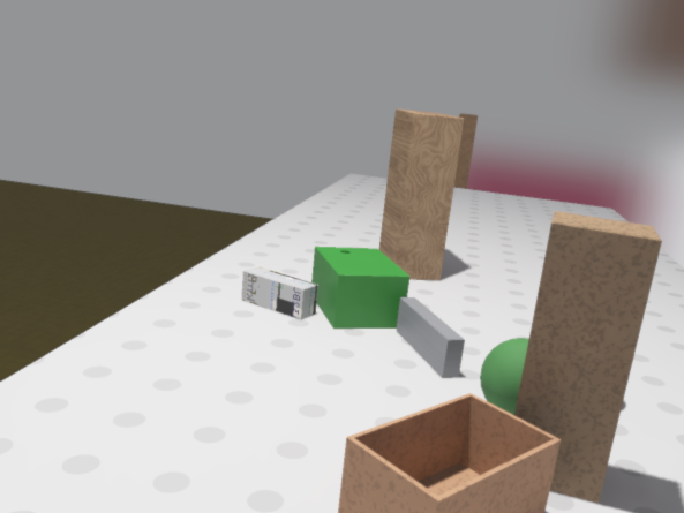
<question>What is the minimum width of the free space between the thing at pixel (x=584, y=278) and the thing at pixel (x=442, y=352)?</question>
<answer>9.8 cm.</answer>
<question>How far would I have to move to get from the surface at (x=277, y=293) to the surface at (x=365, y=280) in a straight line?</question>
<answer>8.5 cm.</answer>
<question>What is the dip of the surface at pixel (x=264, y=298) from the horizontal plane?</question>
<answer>90°.</answer>
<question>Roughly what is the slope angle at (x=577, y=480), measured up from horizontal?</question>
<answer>90°.</answer>
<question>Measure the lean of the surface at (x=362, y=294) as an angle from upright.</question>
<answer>0°.</answer>
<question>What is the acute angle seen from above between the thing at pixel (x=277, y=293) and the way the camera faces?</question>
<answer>58°.</answer>
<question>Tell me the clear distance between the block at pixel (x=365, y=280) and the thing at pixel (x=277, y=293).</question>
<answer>0.8 cm.</answer>
